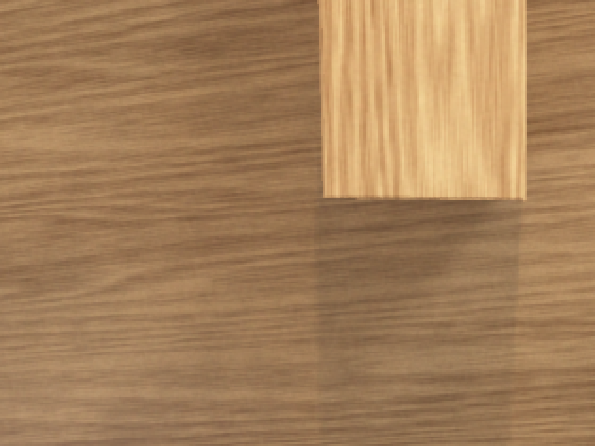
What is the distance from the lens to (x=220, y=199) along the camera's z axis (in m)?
0.335

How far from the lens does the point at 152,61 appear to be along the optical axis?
331 millimetres

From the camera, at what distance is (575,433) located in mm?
322

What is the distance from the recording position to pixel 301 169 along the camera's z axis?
1.071 ft

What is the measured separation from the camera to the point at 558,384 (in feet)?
1.051

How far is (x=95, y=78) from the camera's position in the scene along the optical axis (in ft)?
1.107

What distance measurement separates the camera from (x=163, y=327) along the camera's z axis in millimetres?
350

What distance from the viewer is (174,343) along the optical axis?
35.0cm
